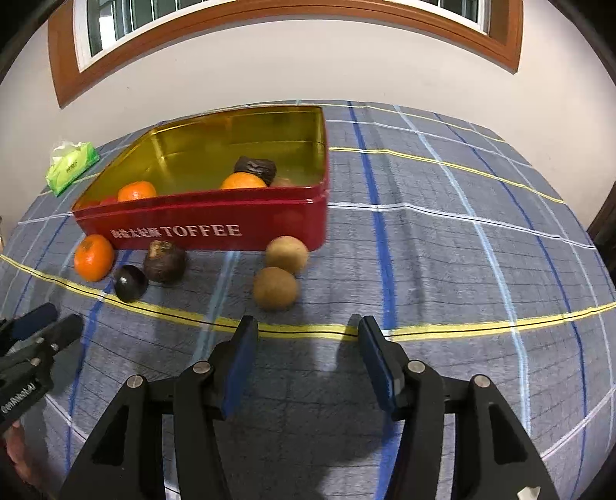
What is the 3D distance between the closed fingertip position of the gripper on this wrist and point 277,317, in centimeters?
1.8

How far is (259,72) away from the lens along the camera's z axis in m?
0.451

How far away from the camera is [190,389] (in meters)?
0.061

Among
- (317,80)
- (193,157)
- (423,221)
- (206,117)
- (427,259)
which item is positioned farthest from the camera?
(317,80)

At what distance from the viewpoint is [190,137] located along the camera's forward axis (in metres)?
0.256

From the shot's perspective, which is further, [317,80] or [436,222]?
[317,80]

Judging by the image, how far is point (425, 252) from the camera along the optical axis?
0.159 metres

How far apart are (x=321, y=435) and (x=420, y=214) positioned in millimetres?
180

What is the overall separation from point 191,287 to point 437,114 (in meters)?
0.598

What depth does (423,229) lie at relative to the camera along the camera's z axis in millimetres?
174

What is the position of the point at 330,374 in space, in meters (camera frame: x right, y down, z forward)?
(0.013, 0.059, 0.111)

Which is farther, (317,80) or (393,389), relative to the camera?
(317,80)

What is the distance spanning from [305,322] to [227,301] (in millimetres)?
49

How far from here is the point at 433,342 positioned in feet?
0.387

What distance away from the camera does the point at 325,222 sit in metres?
0.149

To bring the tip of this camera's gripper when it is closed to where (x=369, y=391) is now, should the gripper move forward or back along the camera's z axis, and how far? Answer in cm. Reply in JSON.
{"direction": "back", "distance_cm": 2.5}

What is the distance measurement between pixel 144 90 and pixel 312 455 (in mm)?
833

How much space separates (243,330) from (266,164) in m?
0.147

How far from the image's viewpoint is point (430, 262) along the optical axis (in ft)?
0.502

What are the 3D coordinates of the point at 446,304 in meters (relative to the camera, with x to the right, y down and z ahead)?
(0.091, 0.029, 0.132)

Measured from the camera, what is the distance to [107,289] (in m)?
0.140

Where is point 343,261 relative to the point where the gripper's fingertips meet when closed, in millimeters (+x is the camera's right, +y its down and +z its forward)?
(24, -36, 26)

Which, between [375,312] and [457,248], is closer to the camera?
[375,312]

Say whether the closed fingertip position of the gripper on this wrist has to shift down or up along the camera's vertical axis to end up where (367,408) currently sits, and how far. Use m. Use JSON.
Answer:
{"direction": "down", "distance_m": 0.037}

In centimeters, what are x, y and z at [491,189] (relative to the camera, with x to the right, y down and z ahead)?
(23.5, -9.0, 22.2)

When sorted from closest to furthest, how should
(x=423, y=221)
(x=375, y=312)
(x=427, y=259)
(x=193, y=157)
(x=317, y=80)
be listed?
(x=375, y=312) < (x=427, y=259) < (x=423, y=221) < (x=193, y=157) < (x=317, y=80)
